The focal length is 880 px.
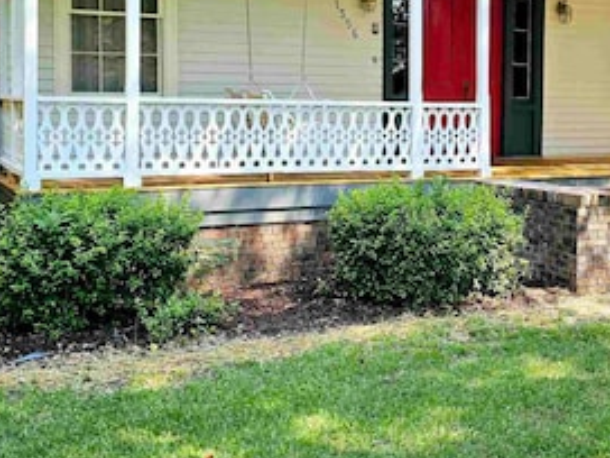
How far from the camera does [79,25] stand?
9.92 metres

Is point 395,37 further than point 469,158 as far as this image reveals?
Yes

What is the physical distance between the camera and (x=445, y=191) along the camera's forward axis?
770 cm

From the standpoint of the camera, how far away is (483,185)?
8.29 metres

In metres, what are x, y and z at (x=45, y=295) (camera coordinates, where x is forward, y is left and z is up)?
(6.74, 1.88, -0.47)

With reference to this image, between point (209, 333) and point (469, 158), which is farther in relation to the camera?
point (469, 158)

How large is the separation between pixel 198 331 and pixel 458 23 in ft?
22.0

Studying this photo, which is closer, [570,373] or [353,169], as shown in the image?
[570,373]

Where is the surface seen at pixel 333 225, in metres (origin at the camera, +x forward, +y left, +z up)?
(7.68, -0.26, 0.04)

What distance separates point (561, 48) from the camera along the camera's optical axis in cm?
1223

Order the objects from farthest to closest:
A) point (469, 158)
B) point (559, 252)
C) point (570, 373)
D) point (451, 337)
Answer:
point (469, 158) → point (559, 252) → point (451, 337) → point (570, 373)

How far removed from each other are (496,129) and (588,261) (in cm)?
458

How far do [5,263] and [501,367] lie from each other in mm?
3667

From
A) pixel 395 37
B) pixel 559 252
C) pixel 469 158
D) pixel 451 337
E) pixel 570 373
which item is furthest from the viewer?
pixel 395 37

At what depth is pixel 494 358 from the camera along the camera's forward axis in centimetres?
587

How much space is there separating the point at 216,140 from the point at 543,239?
132 inches

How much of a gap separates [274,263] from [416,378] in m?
3.28

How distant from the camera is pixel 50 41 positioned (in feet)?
32.0

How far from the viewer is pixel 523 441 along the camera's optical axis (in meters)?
4.43

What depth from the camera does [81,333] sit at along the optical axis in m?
6.85

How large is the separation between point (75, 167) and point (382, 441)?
4.71 meters

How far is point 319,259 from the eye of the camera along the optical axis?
343 inches

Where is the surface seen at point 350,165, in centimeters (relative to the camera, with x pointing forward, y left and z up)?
(912, -49, 67)
